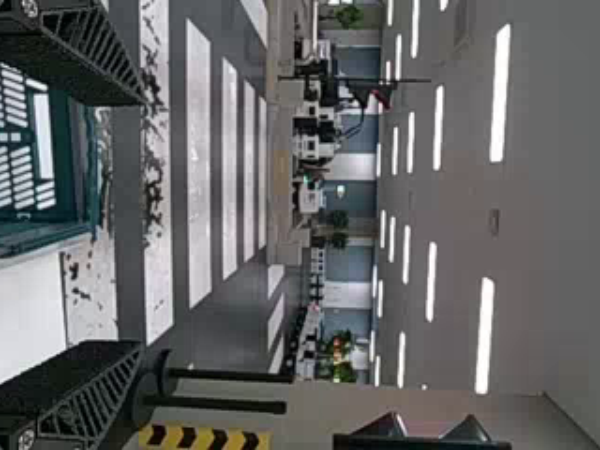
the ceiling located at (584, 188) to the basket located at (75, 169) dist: 2.94 metres
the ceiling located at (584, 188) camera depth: 2.55 metres
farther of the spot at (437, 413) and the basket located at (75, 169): the spot at (437, 413)
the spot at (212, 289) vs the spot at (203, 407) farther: the spot at (212, 289)
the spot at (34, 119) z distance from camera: 0.43 metres
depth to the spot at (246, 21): 4.84 metres
